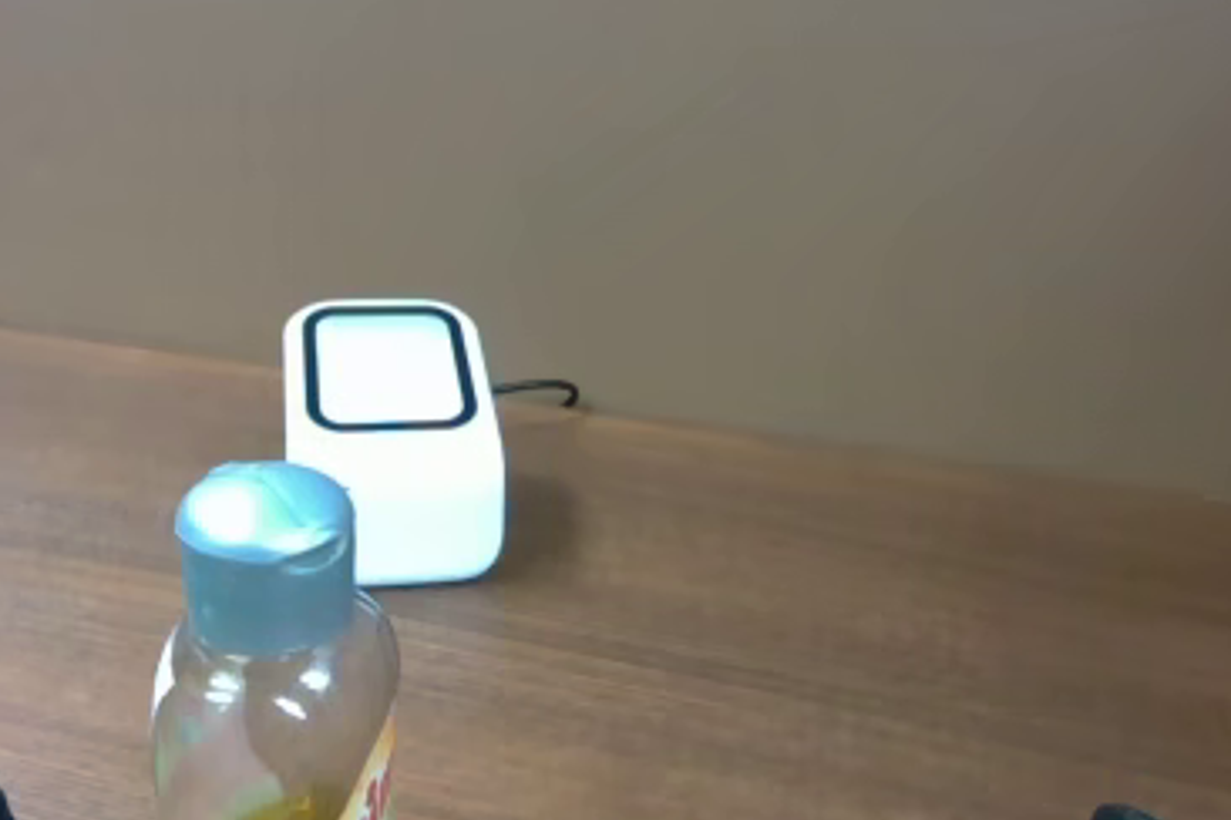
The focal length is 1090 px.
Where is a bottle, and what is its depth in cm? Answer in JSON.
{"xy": [277, 657], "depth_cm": 19.4}
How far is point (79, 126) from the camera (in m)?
0.64
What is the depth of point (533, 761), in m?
0.37
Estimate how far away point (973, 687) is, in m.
0.42
